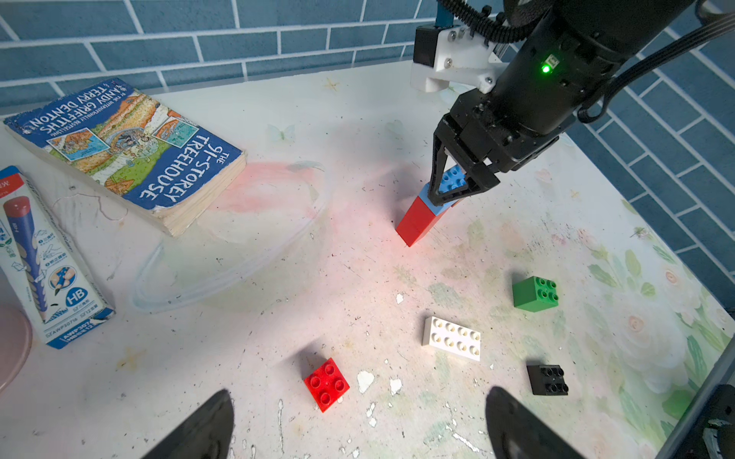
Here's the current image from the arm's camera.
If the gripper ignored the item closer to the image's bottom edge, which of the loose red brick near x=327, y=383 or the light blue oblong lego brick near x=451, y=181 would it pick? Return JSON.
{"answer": "the light blue oblong lego brick"}
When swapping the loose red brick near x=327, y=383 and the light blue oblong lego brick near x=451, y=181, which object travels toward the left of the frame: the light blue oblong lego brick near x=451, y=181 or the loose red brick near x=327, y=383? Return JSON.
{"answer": "the light blue oblong lego brick"}
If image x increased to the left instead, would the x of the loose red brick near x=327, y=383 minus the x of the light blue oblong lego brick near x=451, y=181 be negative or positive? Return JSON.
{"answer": "positive"}
